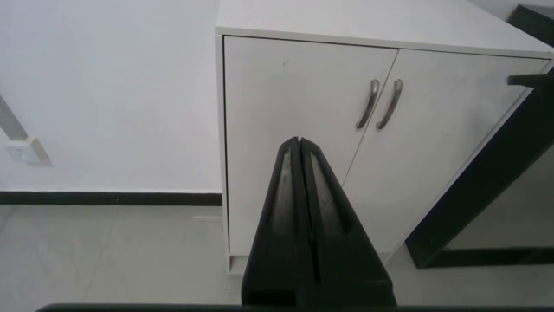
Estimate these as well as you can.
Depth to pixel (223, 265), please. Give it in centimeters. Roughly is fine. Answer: 86 centimeters
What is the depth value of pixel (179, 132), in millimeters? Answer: 772 millimeters
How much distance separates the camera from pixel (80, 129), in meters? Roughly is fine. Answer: 0.75 meters
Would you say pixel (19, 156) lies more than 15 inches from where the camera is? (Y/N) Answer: Y
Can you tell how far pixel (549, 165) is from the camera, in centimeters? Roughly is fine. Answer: 59 centimeters
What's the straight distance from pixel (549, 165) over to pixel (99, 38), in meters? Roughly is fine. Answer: 0.98 meters
